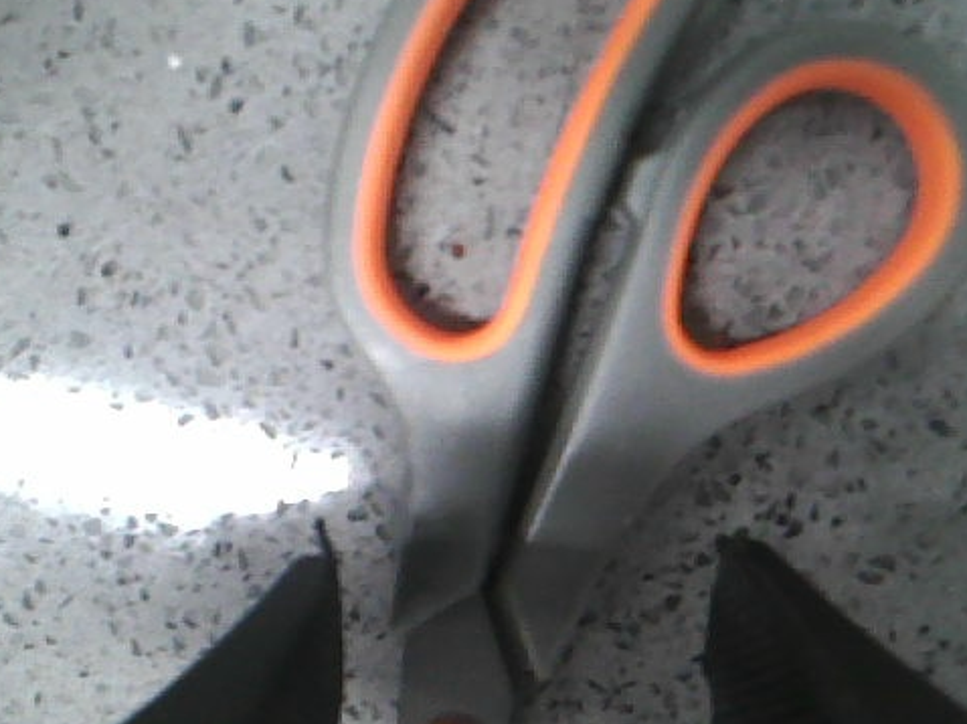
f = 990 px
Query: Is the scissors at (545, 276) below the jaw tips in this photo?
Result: no
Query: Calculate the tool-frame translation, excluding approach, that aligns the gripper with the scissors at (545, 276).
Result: 0.001 m right, 0.037 m up
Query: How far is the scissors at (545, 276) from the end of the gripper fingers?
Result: 0.042 m
